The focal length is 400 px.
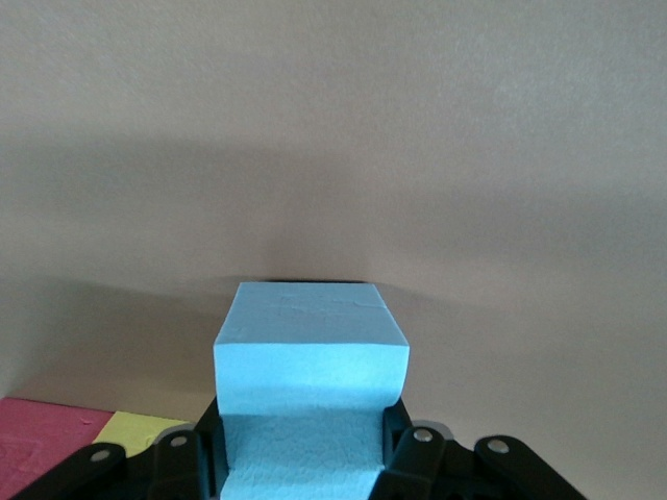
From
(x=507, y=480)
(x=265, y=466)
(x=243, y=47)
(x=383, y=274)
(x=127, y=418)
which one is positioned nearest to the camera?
(x=507, y=480)

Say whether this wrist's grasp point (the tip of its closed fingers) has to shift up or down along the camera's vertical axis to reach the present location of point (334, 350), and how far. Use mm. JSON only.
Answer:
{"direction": "up", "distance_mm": 30}

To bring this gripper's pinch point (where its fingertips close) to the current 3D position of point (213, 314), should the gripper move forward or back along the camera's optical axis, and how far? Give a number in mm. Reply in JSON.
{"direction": "forward", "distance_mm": 29}

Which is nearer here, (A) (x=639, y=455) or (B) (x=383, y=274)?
(B) (x=383, y=274)

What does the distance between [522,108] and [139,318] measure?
196 millimetres

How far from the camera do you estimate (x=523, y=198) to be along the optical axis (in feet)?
0.57

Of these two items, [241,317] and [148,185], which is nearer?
[241,317]

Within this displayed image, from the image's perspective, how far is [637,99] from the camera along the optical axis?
0.532 feet

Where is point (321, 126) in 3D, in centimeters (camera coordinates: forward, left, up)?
(16.6, 0.6, 5.1)

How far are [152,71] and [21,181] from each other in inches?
3.06

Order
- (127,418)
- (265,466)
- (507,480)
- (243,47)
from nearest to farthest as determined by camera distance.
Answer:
(507,480) < (265,466) < (243,47) < (127,418)

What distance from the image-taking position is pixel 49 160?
172 mm

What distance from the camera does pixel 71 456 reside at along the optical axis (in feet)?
0.34

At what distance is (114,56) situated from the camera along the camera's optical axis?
0.16m

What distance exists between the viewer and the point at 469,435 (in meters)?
0.21

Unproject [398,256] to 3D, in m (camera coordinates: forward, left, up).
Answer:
(0.183, -0.028, -0.002)

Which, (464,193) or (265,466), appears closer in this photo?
(265,466)

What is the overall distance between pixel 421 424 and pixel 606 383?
133 mm

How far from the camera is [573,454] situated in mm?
215

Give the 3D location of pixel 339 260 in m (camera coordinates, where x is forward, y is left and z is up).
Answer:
(0.183, -0.001, -0.004)

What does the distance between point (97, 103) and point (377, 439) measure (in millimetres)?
169

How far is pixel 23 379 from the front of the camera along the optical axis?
8.08 inches

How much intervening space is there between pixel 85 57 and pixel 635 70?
0.22m

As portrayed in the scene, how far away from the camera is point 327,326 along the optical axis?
0.435ft

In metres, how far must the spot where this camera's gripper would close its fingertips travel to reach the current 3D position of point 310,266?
0.06

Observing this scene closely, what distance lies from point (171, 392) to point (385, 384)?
13.3cm

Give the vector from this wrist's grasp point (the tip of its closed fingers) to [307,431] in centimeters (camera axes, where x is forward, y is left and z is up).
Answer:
(-3.9, -0.2, 0.4)
